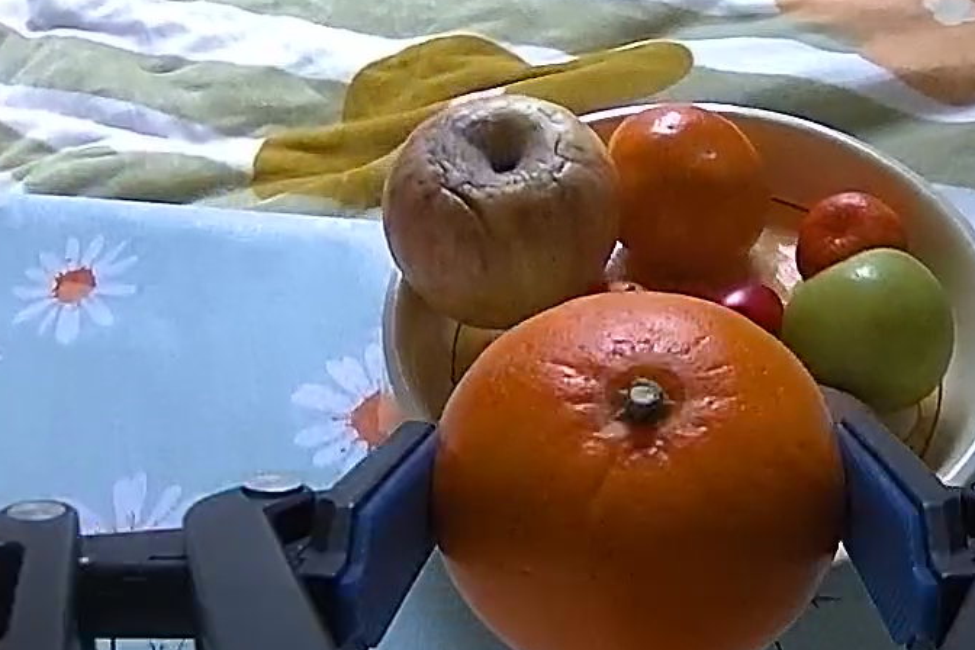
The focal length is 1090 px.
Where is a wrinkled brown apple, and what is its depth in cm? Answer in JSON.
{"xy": [499, 196], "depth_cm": 30.3}
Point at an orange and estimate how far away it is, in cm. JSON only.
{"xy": [637, 472], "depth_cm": 12.1}
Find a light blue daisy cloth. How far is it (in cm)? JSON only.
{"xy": [121, 360], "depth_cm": 35.4}
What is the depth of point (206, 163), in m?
0.712
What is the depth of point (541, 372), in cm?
13.1
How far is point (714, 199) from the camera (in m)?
0.358
